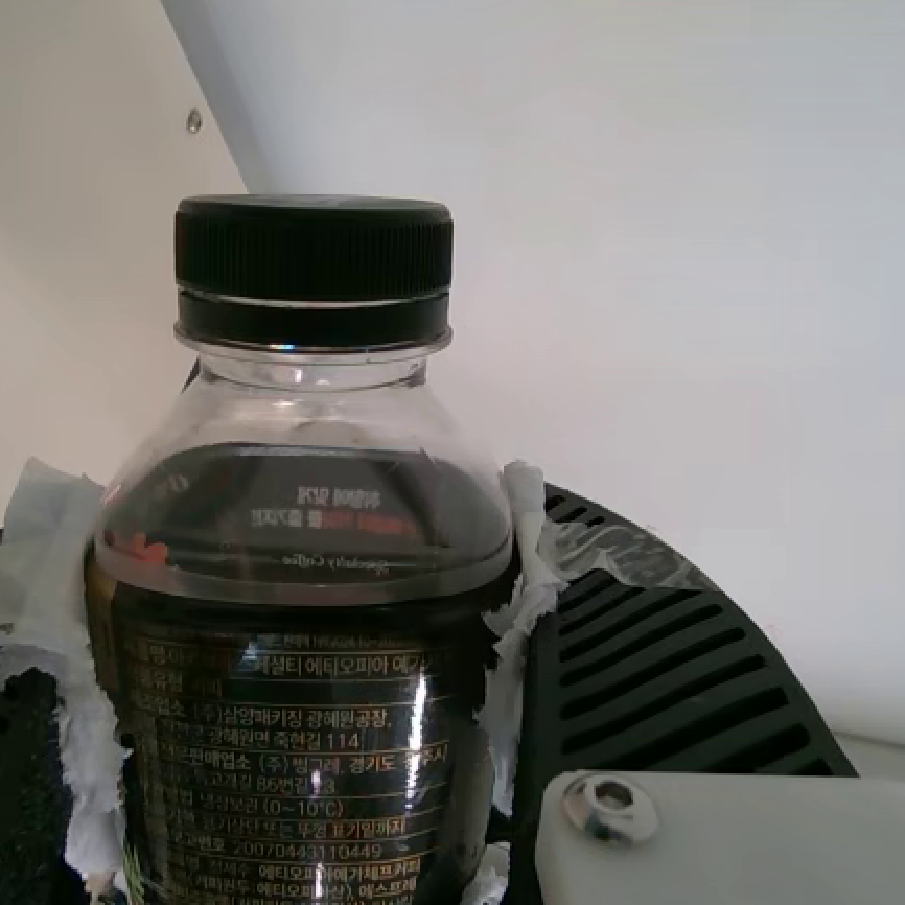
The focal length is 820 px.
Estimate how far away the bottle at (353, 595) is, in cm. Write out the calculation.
Actual span ≈ 5.2 cm
Edge pixels: (86, 595), (506, 595)
Apparent span = 506 - 86 = 420 px
Distance = focal length × actual span / apparent span = 820 × 5.2 / 420 = 10.2 cm
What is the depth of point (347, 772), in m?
0.10
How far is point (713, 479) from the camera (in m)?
0.80
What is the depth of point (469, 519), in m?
0.10
